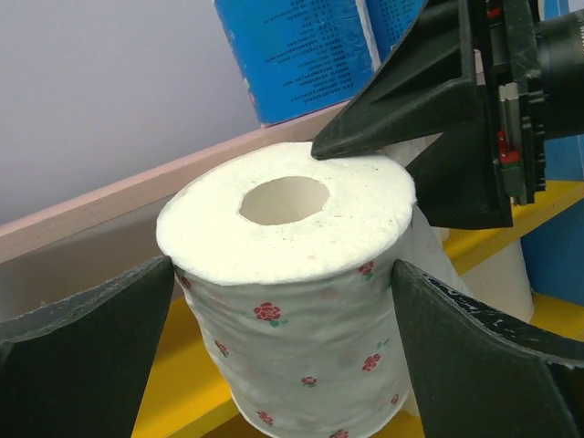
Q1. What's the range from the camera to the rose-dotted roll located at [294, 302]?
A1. approximately 5.2 inches

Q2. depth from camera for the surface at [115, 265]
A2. approximately 16.1 inches

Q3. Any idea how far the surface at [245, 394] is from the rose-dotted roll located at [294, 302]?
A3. approximately 2.6 inches

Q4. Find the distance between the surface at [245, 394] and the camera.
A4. approximately 6.7 inches

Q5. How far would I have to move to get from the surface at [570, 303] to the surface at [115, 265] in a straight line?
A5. approximately 18.4 inches

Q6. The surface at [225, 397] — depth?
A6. approximately 8.9 inches

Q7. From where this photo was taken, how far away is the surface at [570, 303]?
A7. approximately 15.4 inches

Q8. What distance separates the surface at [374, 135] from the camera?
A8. approximately 7.0 inches

